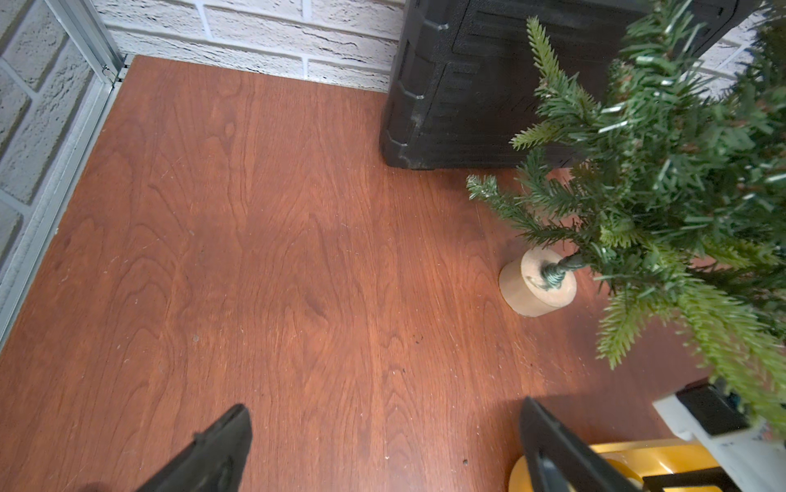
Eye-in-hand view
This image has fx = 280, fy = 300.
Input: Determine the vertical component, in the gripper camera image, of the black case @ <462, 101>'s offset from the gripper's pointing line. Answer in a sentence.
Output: Viewed through the wrist-mounted camera, the black case @ <462, 101> is displaced vertically from the gripper's boresight by 0.091 meters up.
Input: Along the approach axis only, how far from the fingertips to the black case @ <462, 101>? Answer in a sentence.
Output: For the fingertips to be even with the black case @ <462, 101>, the arm must advance 0.290 meters.
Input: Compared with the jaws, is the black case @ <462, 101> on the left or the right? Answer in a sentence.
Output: From the hand's current position, the black case @ <462, 101> is to the right.
